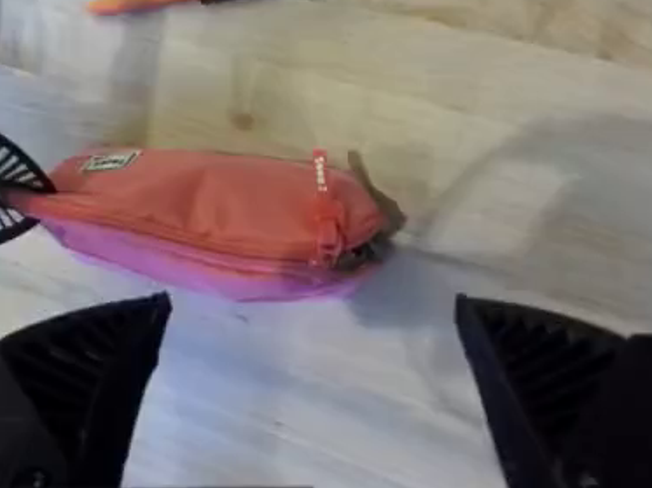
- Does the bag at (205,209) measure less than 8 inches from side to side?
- Yes.
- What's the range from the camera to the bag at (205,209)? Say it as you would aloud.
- Fourteen inches.
